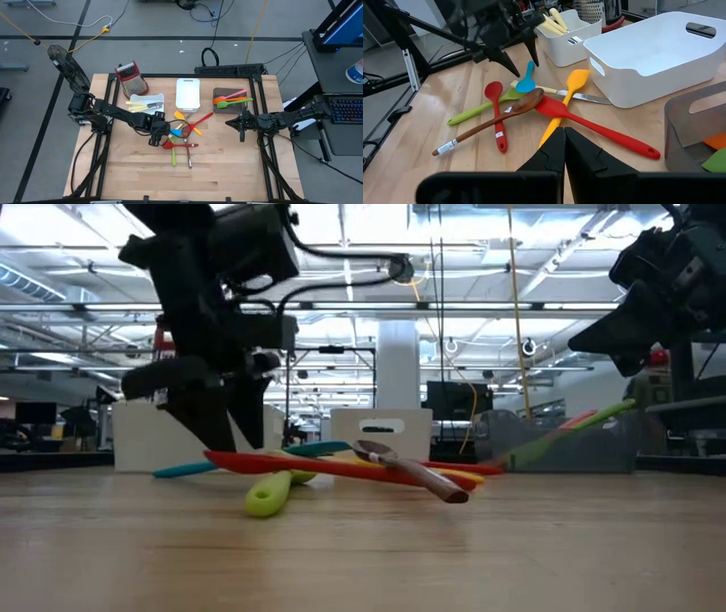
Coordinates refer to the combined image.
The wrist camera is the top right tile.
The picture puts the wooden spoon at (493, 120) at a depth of 13 inches.
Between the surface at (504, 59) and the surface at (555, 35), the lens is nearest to the surface at (504, 59).
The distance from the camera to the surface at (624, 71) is 10 inches.
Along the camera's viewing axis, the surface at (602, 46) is 14 inches out.
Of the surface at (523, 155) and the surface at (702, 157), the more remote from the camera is the surface at (523, 155).
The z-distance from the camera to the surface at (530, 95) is 13 inches.
